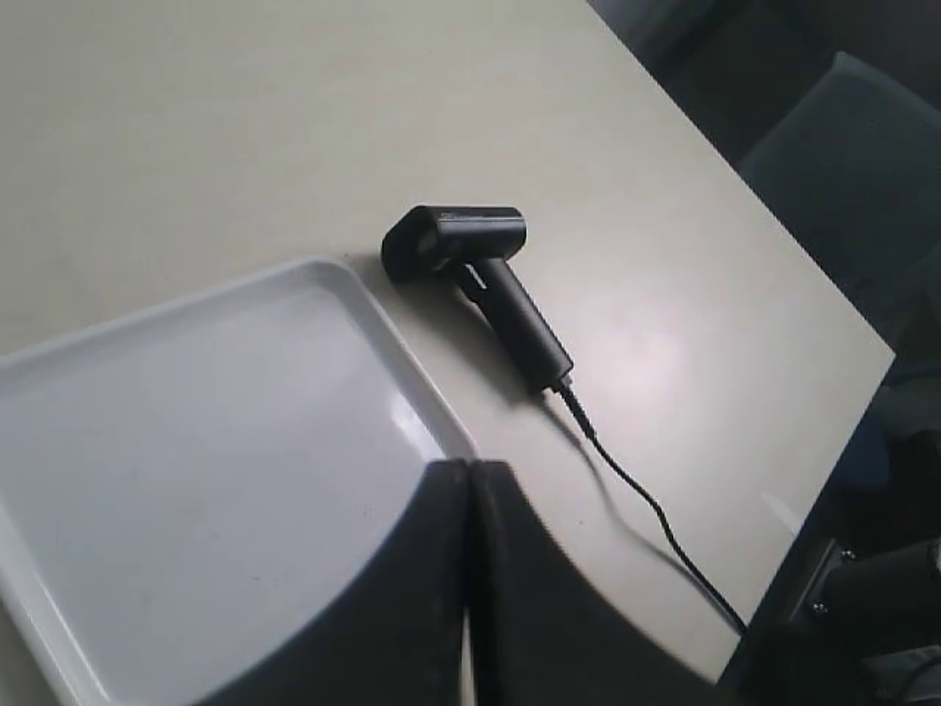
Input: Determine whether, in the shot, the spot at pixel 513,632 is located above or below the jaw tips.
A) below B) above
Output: A) below
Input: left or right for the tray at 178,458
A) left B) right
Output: A) left
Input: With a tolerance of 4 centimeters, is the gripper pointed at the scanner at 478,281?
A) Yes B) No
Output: B) No
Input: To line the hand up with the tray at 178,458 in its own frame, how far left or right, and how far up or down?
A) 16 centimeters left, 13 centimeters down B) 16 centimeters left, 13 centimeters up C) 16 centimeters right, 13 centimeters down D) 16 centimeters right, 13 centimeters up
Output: A) 16 centimeters left, 13 centimeters down
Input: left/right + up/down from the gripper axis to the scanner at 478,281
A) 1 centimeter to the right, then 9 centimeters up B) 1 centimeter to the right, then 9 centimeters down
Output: B) 1 centimeter to the right, then 9 centimeters down
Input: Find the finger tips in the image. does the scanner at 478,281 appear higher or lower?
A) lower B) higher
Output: B) higher
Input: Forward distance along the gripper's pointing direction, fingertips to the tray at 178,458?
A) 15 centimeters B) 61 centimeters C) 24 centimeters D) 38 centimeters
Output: C) 24 centimeters
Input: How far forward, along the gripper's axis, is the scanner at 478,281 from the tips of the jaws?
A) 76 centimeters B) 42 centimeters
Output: B) 42 centimeters
